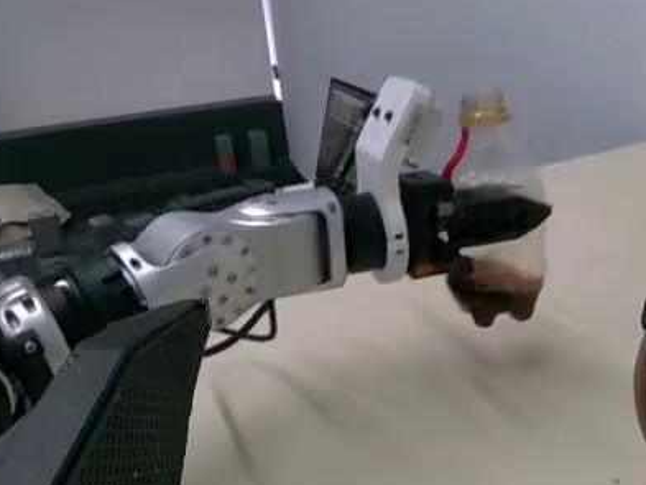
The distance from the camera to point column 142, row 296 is 32.1 centimeters.
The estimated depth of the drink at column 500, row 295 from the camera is 41.9 centimeters.
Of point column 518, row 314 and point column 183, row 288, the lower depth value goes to point column 183, row 288.
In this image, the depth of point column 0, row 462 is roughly 6.3 centimeters.
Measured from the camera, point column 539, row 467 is 35.8 centimeters away.
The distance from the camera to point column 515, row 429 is 38.8 centimeters.
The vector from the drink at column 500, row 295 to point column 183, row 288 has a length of 20.3 centimeters.
